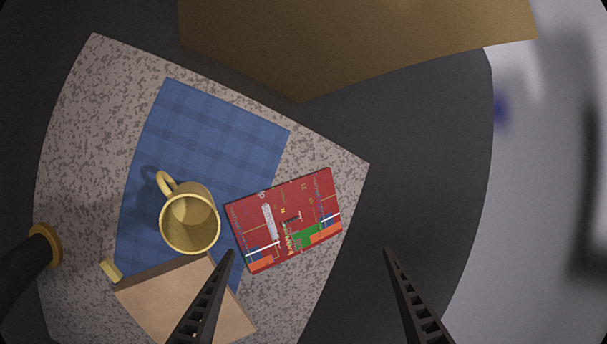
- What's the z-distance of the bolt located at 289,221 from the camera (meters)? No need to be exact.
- 0.39 m
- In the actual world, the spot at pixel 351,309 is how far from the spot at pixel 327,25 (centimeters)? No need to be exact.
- 182 cm
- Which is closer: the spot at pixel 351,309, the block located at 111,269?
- The block located at 111,269
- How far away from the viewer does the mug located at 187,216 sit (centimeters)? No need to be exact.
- 32 cm
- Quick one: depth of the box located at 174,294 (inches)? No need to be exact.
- 11 in
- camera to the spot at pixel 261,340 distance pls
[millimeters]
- 405 mm
